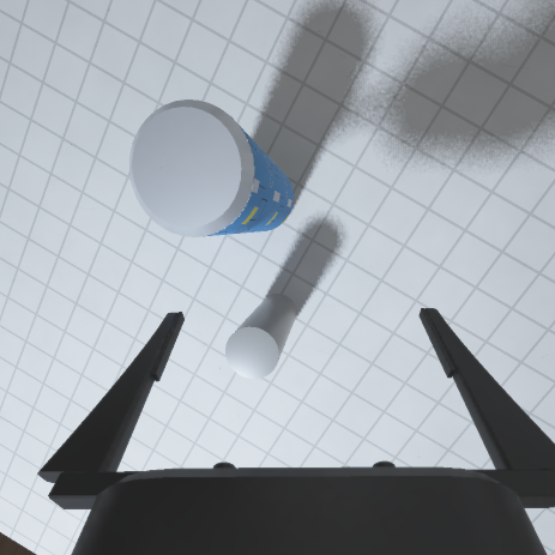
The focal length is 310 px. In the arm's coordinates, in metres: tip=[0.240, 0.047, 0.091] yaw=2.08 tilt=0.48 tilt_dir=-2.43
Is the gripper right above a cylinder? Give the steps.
Cylinder: pixel (261, 337)
Where the gripper would land: (316, 269)
Gap right in the image ~ -0.027 m
Gap up in the image ~ -0.026 m
Image right, in the arm's axes = (cos(yaw), sin(yaw)) = (cos(2.08), sin(2.08)) = (-0.487, 0.873)
Image up, in the arm's axes = (-sin(yaw), cos(yaw)) = (-0.873, -0.487)
Move = gap right * image right + gap up * image up = -0.027 * (-0.487, 0.873) + (-0.026) * (-0.873, -0.487) = (0.036, -0.011) m
New position = tip + move = (0.240, 0.047) + (0.036, -0.011) = (0.276, 0.036) m
Distance to move = sqrt(0.036**2 + (-0.011)**2) = 0.038 m
Lined up (within 0.02 m)? 0.038 >= 0.02, so no
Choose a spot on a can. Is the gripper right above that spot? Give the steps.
Can: pixel (205, 174)
Where the gripper would land: (316, 269)
Gap right in the image ~ -0.035 m
Gap up in the image ~ 0.058 m
Image right, in the arm's axes = (cos(yaw), sin(yaw)) = (cos(2.08), sin(2.08)) = (-0.487, 0.873)
Image up, in the arm's axes = (-sin(yaw), cos(yaw)) = (-0.873, -0.487)
Move = gap right * image right + gap up * image up = -0.035 * (-0.487, 0.873) + 0.058 * (-0.873, -0.487) = (-0.034, -0.059) m
New position = tip + move = (0.240, 0.047) + (-0.034, -0.059) = (0.206, -0.012) m
Distance to move = sqrt((-0.034)**2 + (-0.059)**2) = 0.068 m
Lined up (within 0.02 m)? 0.068 >= 0.02, so no
